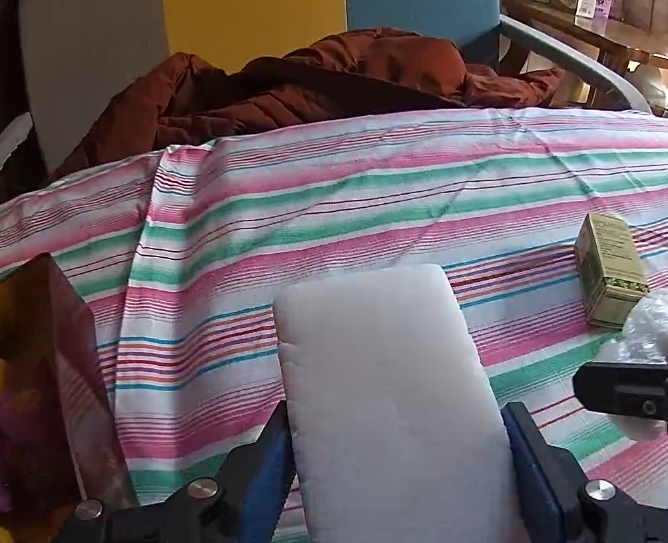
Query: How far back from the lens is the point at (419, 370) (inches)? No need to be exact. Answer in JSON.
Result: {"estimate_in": 4}
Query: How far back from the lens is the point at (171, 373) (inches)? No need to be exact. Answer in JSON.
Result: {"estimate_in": 8}
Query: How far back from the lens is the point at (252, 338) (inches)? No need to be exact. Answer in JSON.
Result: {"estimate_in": 8}
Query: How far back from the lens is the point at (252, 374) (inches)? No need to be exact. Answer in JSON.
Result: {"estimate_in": 8}
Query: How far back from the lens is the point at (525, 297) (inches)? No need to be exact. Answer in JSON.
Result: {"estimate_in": 9}
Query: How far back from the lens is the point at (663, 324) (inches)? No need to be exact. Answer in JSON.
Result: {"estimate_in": 5}
